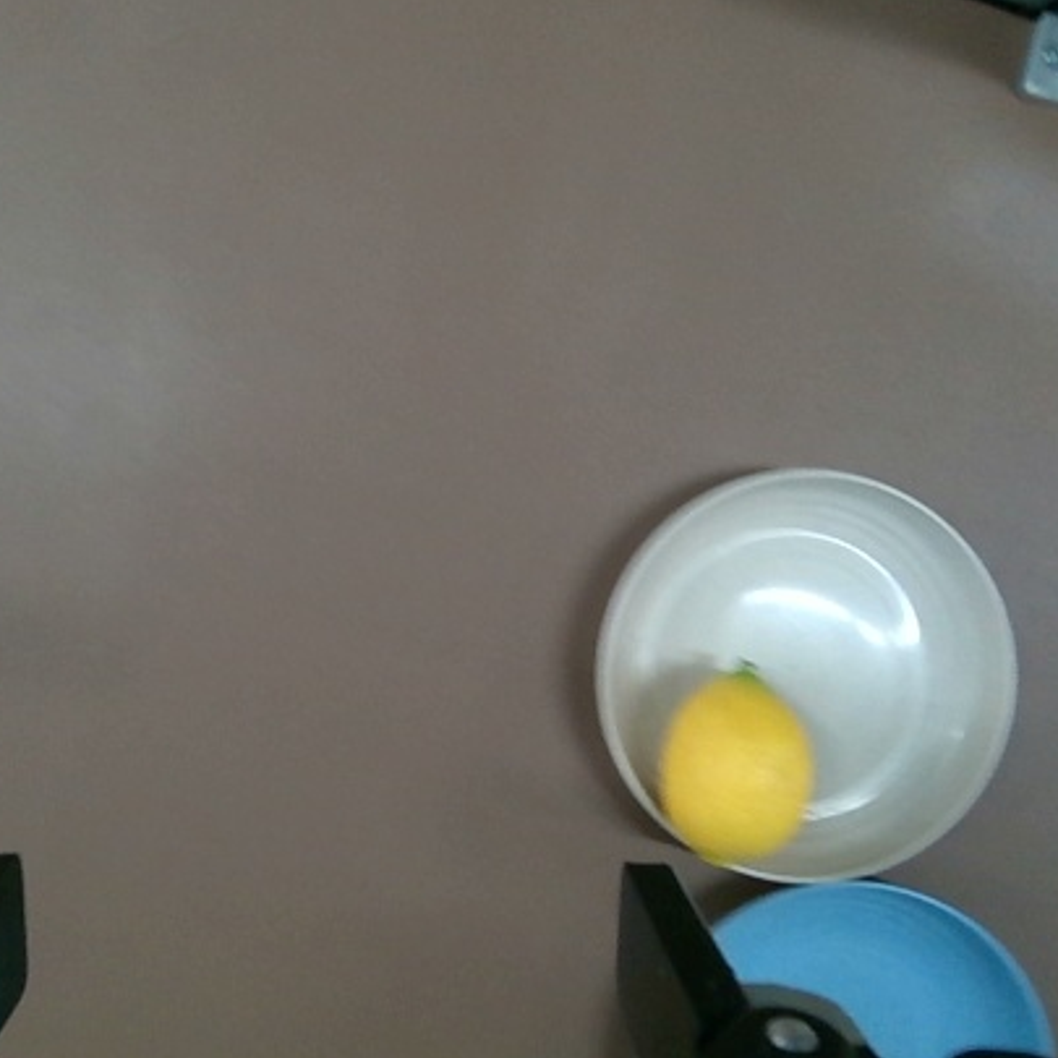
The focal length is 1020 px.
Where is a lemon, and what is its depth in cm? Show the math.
Position in the image: (735, 764)
Edge pixels: (676, 709), (792, 833)
Apparent span = sqrt((792 - 676)^2 + (833 - 709)^2) = 170 px
Real span: about 7.7 cm
Depth = focal length * real span / apparent span = 1020 * 7.7 / 170 = 46.2 cm
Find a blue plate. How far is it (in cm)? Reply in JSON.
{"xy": [933, 988], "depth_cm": 49.7}
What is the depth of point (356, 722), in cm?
50.6
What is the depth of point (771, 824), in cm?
45.5
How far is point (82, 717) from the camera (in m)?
0.507
